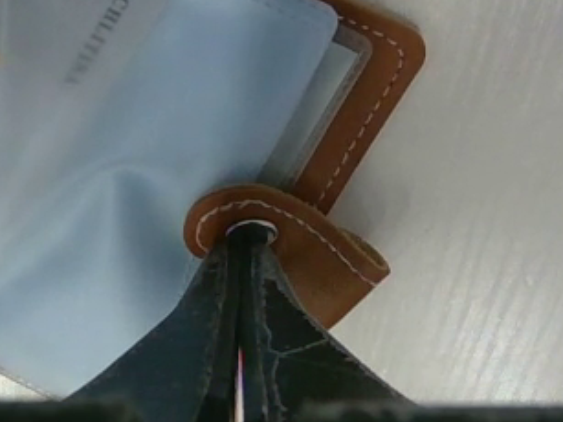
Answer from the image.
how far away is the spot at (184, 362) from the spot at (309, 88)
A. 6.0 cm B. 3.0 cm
A. 6.0 cm
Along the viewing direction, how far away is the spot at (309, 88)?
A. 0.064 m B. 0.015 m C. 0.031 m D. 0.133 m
D. 0.133 m
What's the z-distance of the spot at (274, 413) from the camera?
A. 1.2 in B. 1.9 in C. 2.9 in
C. 2.9 in
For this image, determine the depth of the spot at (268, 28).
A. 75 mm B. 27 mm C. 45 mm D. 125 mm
D. 125 mm
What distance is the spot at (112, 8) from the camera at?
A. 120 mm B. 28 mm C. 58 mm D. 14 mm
A. 120 mm
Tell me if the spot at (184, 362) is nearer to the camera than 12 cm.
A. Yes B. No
A. Yes
